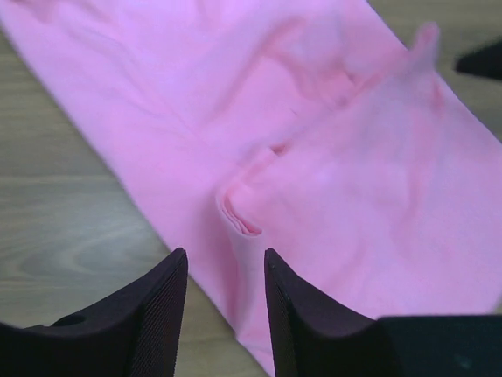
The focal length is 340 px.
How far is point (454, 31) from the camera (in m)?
0.277
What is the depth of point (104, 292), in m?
0.232
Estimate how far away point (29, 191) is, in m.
0.229
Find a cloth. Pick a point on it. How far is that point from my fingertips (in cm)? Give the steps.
Where the fingertips would meet: at (225, 252), depth: about 14.9 cm
Cloth: at (258, 126), depth: about 25.1 cm
Ahead = object depth - fingertip depth = 25.1 - 14.9 = 10.2 cm
Right of the fingertips: about 2.0 cm
Down from the fingertips: about -8.1 cm
Distance = sqrt(ahead^2 + right^2 + down^2) = sqrt(10.2^2 + 2.0^2 + (-8.1)^2) = 13.2 cm
